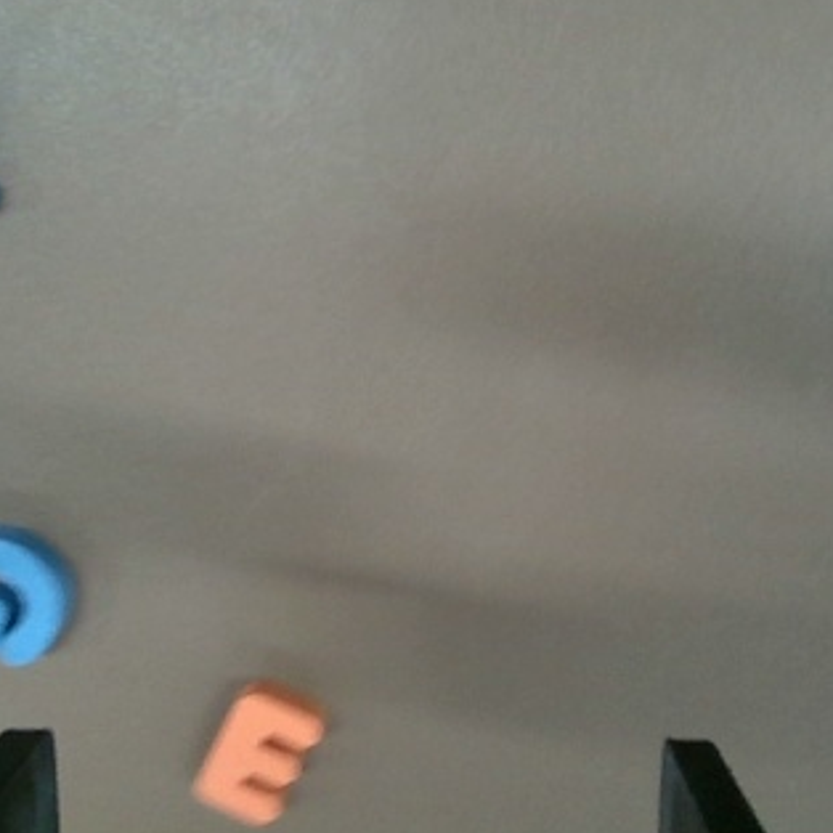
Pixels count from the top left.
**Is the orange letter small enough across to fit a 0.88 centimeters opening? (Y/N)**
N.

